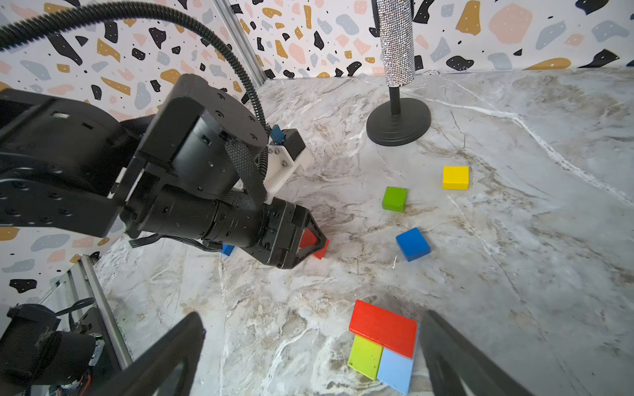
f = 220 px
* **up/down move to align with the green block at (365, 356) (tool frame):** Down: 6.2 inches.
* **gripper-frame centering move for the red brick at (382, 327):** Right: 2.8 inches, down: 4.6 inches.
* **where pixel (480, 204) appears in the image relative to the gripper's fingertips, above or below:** Above.
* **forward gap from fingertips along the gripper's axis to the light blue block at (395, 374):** 2.3 inches.
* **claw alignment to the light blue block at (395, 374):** Right: 3.2 inches, down: 6.1 inches.
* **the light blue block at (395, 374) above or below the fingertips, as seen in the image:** Below.
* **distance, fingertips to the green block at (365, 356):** 7.2 inches.
